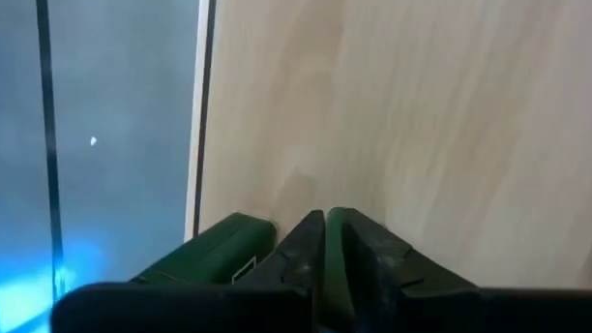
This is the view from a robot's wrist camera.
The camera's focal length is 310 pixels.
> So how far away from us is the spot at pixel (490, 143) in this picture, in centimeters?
Around 13.5 centimeters.
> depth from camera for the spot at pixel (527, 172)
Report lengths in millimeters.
That's 132 millimeters.
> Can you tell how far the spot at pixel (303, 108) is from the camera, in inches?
Roughly 6.4 inches.
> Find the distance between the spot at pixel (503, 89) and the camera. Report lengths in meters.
Approximately 0.129 meters.
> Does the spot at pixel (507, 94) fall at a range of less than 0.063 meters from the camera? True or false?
false
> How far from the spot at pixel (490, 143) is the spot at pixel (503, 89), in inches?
It comes to 0.9 inches.
